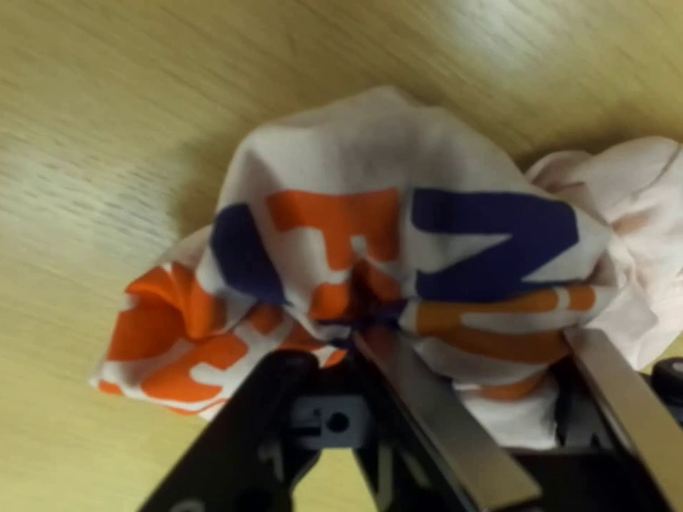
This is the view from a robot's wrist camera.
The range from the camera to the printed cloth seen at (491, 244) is 10.9 cm.
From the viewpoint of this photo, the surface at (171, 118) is 15.1 cm away.
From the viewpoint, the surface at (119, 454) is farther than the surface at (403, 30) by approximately 12.4 cm.
